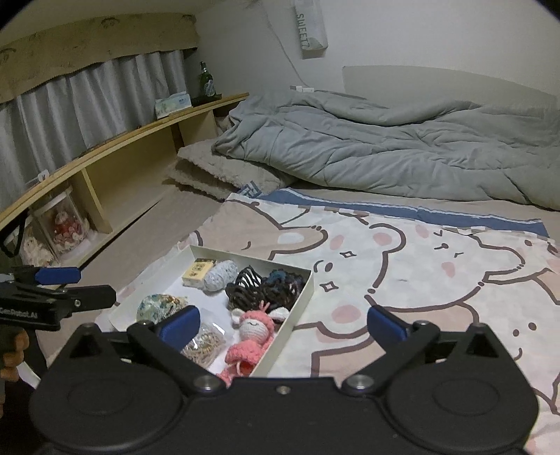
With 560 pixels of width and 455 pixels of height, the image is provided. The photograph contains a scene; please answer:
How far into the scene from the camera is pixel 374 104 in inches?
40.88

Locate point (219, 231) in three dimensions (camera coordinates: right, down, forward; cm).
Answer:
(-17.6, -3.3, 68.8)

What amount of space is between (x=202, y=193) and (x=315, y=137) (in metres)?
0.47

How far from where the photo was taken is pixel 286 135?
0.84 metres

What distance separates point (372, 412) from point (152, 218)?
37.15 inches

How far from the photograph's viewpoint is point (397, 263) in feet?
1.62

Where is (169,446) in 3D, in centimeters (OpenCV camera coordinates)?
(-2.2, 3.8, 3.4)

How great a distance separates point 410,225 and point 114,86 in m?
1.32

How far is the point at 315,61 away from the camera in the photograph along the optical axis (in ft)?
3.54

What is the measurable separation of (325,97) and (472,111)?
2.130 feet

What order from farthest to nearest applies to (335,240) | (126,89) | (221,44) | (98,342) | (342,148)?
(221,44) > (126,89) > (342,148) > (335,240) > (98,342)

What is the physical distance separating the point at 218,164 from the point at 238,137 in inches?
4.83

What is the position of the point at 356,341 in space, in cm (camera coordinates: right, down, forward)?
(10.9, 15.0, 37.1)

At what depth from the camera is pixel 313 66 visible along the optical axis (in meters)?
1.10

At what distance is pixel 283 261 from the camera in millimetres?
568

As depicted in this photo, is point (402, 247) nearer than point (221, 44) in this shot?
Yes

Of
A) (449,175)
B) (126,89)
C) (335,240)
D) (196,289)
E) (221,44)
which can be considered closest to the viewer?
(196,289)

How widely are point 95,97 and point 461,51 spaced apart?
1662mm

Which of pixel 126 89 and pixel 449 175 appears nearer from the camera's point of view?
pixel 449 175

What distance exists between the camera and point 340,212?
0.66 metres

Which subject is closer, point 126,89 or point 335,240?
point 335,240

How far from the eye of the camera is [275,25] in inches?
39.86

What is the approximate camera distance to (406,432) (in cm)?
3.7
